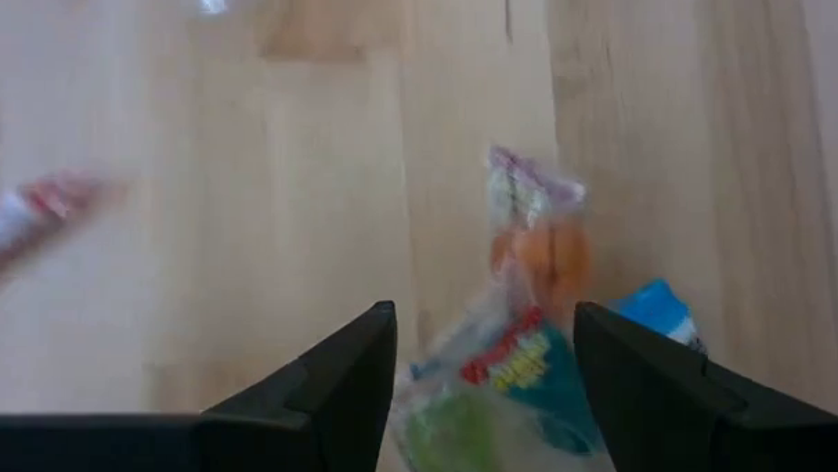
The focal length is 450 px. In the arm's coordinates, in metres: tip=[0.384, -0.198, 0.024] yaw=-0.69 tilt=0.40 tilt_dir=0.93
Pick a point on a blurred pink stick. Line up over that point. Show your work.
Blurred pink stick: pixel (39, 216)
Where the gripper would land: (482, 310)
Offset right in the image ~ -0.139 m
Offset up in the image ~ 0.029 m
Image right, in the arm's axes = (cos(yaw), sin(yaw)) = (cos(-0.69), sin(-0.69)) = (0.771, -0.637)
Image up, in the arm's axes = (-sin(yaw), cos(yaw)) = (0.637, 0.771)
Move = offset right * image right + offset up * image up = -0.139 * (0.771, -0.637) + 0.029 * (0.637, 0.771) = (-0.089, 0.111) m
New position = tip + move = (0.384, -0.198) + (-0.089, 0.111) = (0.295, -0.087) m
Length of the move = sqrt((-0.089)**2 + 0.111**2) = 0.142 m
Already lined up (within 0.02 m)? 0.142 >= 0.02, so no
